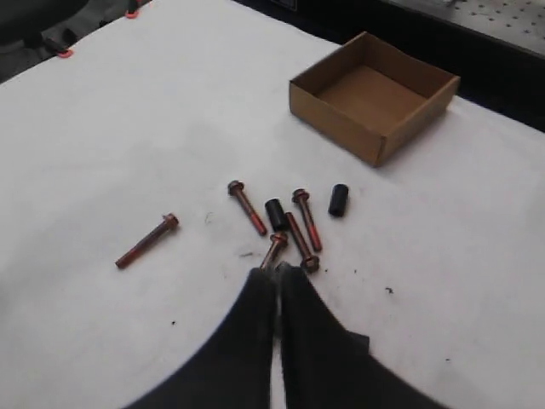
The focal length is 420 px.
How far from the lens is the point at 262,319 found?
0.09 m

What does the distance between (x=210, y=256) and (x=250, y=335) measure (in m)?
0.36

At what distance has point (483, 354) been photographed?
0.37 meters

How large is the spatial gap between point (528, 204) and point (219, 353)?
0.48 m

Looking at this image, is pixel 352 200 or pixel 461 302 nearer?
pixel 461 302

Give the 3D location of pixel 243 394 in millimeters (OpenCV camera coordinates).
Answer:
(-5, 32, 64)

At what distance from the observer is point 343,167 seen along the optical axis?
50.3cm

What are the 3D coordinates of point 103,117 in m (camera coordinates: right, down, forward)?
(-0.230, -0.093, 0.567)

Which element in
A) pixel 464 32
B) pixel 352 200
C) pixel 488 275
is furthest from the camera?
pixel 464 32

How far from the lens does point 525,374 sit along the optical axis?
0.36 m

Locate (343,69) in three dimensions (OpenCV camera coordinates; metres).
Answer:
(0.098, -0.165, 0.593)

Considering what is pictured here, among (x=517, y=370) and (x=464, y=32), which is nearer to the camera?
(x=517, y=370)

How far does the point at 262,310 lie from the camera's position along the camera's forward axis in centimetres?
9.4

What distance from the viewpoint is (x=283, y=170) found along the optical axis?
0.50 metres

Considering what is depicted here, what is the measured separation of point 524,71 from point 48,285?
25.54 inches

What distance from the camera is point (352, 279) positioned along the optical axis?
0.42 m

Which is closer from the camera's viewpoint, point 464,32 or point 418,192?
point 418,192

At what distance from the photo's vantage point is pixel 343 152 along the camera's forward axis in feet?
1.70

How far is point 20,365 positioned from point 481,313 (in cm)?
42.1

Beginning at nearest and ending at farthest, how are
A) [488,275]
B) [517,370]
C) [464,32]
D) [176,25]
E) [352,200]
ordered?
[517,370] → [488,275] → [352,200] → [464,32] → [176,25]

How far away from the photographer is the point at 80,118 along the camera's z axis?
567 mm

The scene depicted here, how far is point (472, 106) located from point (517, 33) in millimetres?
126
